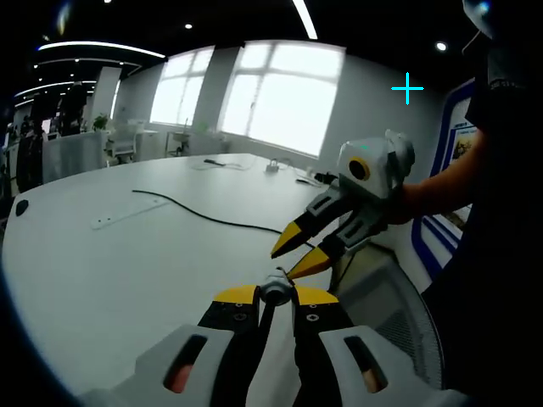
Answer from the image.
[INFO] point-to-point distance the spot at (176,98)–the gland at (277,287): 4.55 m
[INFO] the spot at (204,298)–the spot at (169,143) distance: 3.60 m
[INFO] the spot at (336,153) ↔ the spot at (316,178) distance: 0.87 m
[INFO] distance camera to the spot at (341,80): 1.98 m
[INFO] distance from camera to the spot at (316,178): 1.73 m
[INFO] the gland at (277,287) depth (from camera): 0.11 m
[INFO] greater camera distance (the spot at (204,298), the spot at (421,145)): the spot at (421,145)
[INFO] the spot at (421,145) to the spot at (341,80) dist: 1.44 m
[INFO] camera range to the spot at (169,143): 2.97 m
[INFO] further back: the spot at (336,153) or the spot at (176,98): the spot at (176,98)
